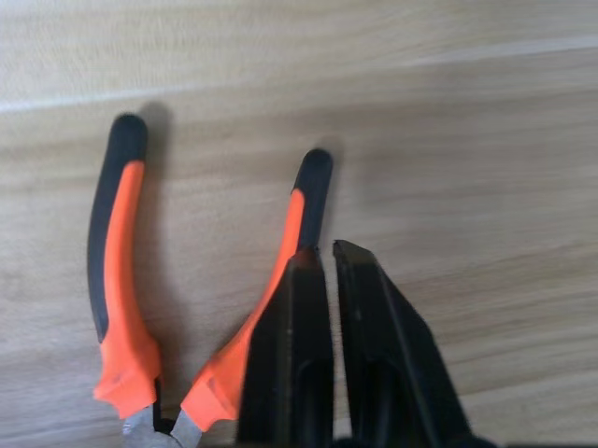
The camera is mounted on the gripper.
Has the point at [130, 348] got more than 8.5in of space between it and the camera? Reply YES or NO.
NO.
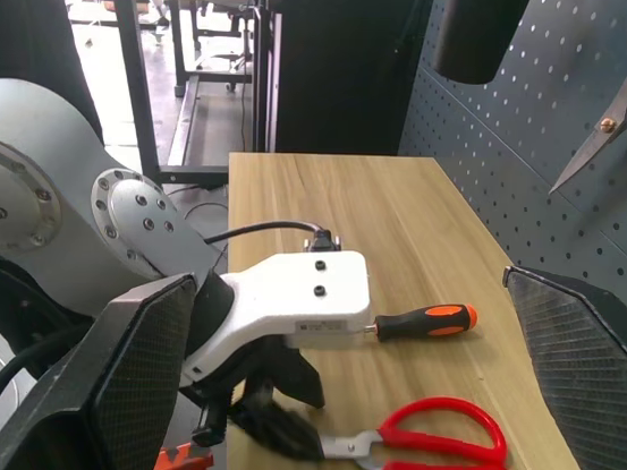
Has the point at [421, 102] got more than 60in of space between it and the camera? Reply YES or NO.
NO.
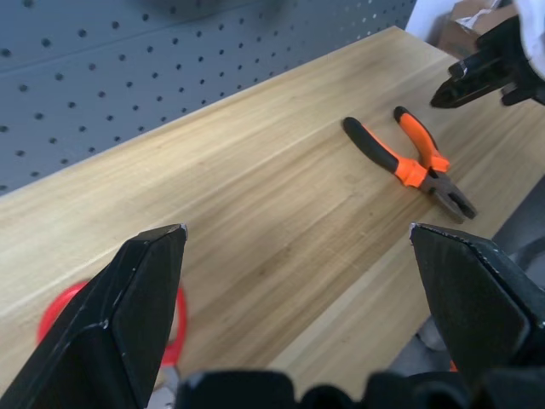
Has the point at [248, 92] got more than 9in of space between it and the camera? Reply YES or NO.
YES.
